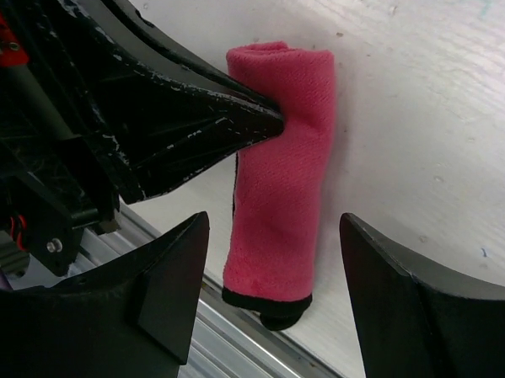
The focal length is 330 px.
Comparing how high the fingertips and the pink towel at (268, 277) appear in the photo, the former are higher.
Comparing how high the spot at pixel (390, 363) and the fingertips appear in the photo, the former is lower.
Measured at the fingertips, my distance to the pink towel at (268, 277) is 5.1 centimetres.
